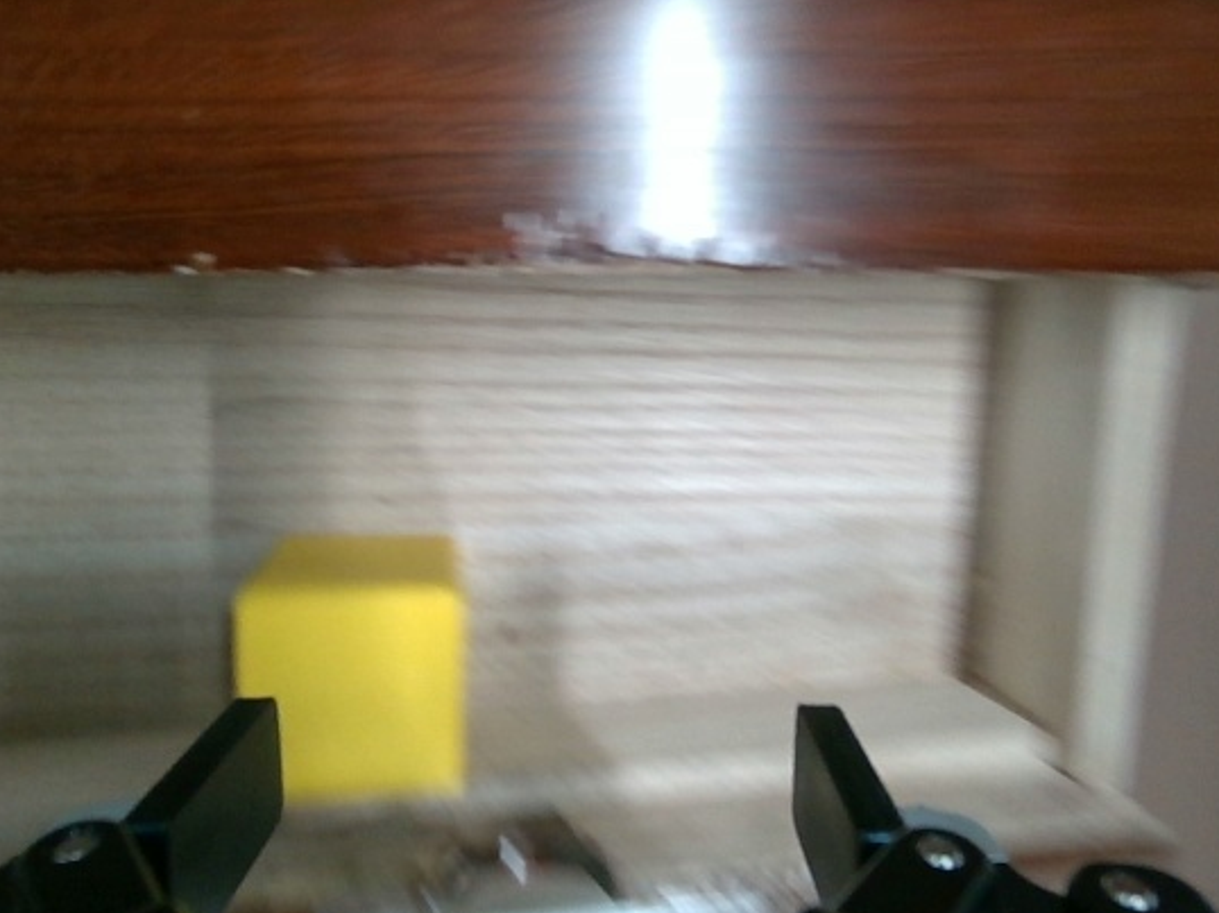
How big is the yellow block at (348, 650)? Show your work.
True size ≈ 6.3 cm
Endpoints: (348, 538), (348, 796)
Size in pixels = 796 - 538 = 258 px
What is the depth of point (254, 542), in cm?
23.4
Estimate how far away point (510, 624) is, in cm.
24.9
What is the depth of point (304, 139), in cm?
14.4
